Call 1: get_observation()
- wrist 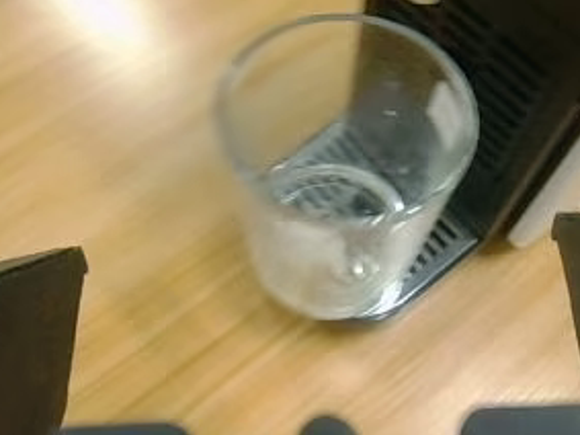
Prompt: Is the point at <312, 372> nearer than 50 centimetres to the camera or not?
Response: yes

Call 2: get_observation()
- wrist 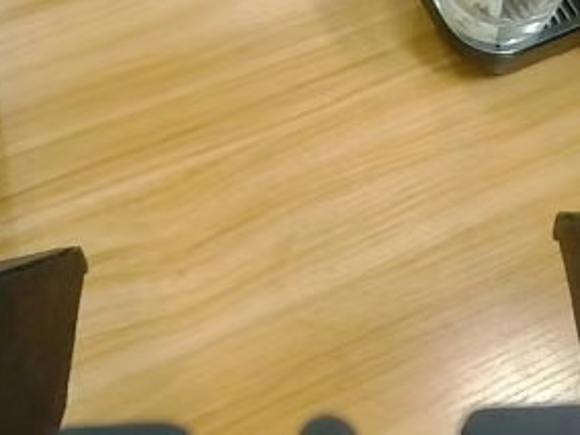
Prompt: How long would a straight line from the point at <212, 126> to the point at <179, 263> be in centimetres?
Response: roughly 7.7 centimetres

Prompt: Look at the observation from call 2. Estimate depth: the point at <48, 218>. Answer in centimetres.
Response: roughly 30.6 centimetres

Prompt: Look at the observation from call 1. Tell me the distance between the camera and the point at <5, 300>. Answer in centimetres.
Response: roughly 9.4 centimetres

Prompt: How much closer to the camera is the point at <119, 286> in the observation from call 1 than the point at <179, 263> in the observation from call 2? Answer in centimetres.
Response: 3.9 centimetres

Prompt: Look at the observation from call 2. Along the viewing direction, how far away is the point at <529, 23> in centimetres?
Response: roughly 31.9 centimetres

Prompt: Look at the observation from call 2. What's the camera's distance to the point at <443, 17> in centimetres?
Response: roughly 33.3 centimetres

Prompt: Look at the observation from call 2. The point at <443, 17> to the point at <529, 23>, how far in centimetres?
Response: roughly 4.4 centimetres

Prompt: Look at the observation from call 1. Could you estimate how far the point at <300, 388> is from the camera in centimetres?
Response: roughly 24.0 centimetres

